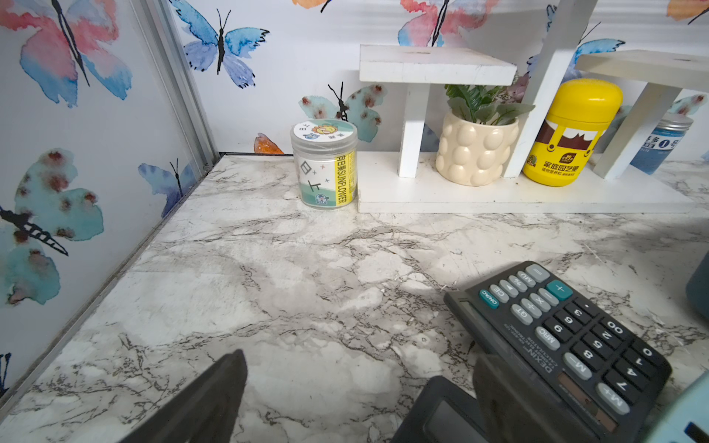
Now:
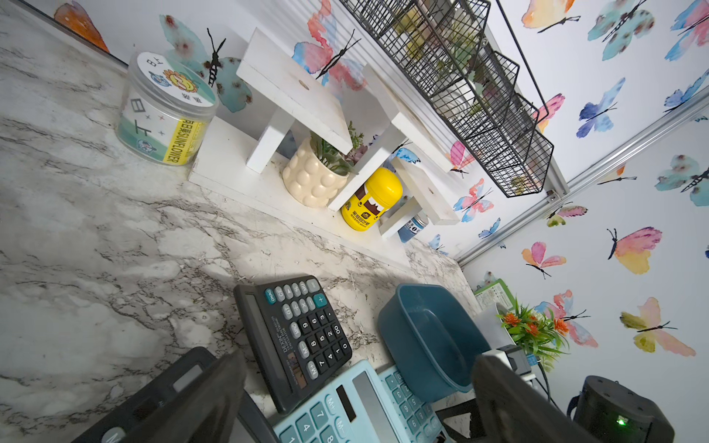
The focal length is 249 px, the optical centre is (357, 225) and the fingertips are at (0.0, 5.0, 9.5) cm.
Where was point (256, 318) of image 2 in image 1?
[486, 329]
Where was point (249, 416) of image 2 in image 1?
out of view
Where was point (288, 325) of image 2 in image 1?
[532, 332]
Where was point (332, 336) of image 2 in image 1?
[614, 338]
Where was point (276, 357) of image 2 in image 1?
[538, 381]
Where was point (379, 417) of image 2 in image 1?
out of view
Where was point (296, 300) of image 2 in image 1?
[525, 297]
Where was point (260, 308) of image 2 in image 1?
[483, 316]
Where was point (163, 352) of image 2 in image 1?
[399, 385]
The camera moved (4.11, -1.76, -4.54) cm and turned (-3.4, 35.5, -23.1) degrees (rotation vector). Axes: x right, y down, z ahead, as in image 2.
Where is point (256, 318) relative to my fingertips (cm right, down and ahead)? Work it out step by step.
Same point in image 1: (486, 329)
Lens distortion: small, but non-square pixels can throw off triangulation
Depth ≈ 24.4 cm
Right of the camera ≈ -9.9 cm
Down from the camera ≈ 8.5 cm
Offset = (right, down, depth) − fingertips = (-9.9, 8.5, 24.4) − (0.0, 5.0, 9.5) = (-9.9, 3.5, 14.9) cm
If I closed now, would that point be between the fingertips? no
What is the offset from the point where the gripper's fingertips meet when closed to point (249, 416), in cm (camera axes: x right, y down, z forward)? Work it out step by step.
Same point in image 1: out of view, so can't triangulate
Depth ≈ 19.1 cm
Right of the camera ≈ -8.3 cm
Down from the camera ≈ 13.7 cm
Offset = (right, down, depth) − fingertips = (-8.3, 13.7, 19.1) − (0.0, 5.0, 9.5) = (-8.3, 8.7, 9.6) cm
If I closed now, would that point be between the fingertips? no
